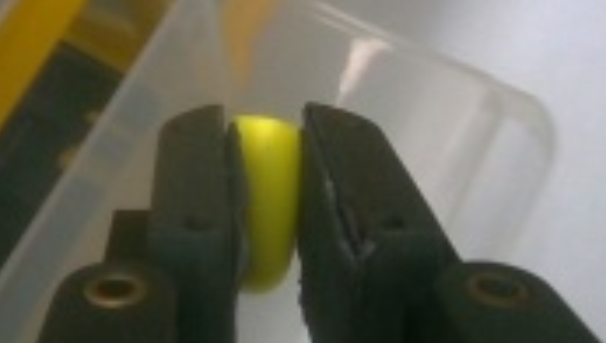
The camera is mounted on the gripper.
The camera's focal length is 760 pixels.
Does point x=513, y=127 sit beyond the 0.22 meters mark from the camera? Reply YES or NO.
NO
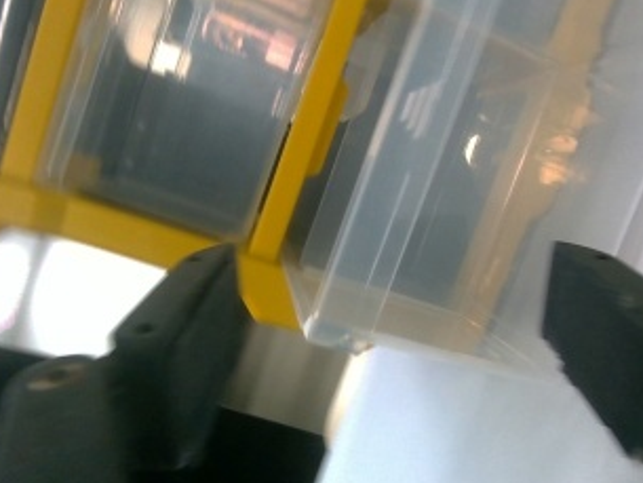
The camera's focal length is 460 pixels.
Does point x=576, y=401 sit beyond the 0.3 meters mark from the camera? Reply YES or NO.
NO
